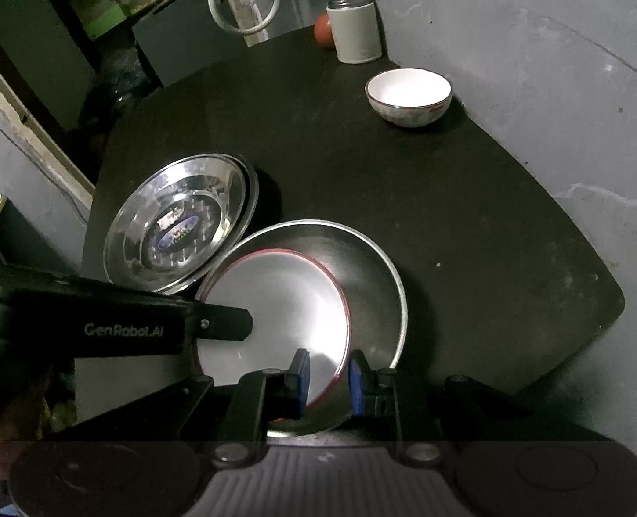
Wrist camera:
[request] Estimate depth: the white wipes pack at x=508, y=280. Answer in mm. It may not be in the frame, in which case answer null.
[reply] null
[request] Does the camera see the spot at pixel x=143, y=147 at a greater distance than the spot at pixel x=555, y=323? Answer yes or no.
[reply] Yes.
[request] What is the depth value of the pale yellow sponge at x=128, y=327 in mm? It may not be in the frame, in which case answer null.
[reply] null
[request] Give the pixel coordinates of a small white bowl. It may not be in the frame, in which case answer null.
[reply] x=407, y=97
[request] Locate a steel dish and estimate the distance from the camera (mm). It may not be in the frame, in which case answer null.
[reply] x=368, y=277, 173 millimetres
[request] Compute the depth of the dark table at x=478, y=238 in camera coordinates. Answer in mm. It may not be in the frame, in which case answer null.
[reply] 225
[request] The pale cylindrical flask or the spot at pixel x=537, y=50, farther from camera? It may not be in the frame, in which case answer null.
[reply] pale cylindrical flask
